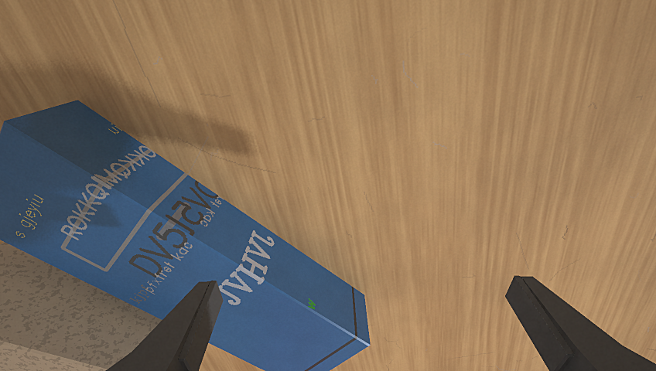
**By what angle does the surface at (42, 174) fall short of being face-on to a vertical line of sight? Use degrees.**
0 degrees

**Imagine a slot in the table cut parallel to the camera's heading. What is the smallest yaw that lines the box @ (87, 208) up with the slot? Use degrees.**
50 degrees

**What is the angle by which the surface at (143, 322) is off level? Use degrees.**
90 degrees

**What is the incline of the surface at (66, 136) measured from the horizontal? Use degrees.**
90 degrees

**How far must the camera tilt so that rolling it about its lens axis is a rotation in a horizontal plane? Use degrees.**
28 degrees

